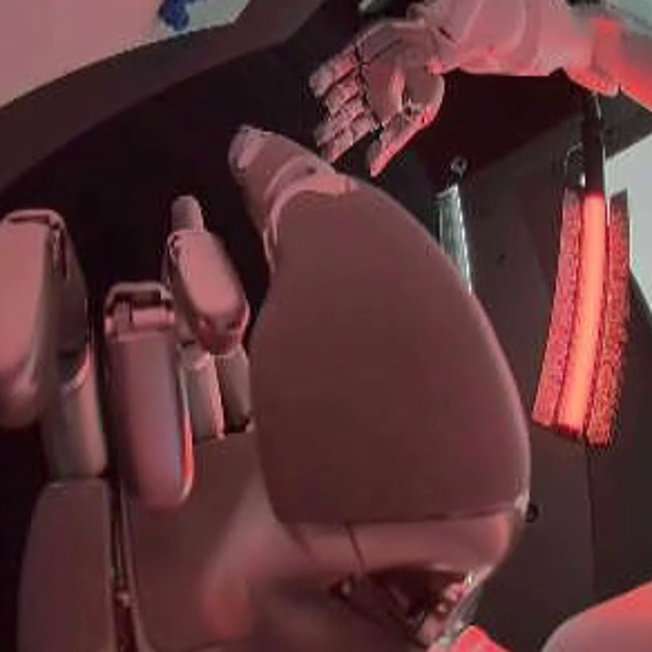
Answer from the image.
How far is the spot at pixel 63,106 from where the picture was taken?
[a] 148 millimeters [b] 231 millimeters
a
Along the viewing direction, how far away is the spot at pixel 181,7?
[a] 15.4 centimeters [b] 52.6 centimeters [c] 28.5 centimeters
a
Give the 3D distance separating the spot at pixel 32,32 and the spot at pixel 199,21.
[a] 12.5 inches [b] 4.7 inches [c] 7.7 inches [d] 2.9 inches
c
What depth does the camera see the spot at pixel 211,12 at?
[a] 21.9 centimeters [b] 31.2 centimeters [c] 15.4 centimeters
a
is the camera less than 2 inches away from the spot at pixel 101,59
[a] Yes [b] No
b
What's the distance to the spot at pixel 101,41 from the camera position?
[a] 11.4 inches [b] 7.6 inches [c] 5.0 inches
c
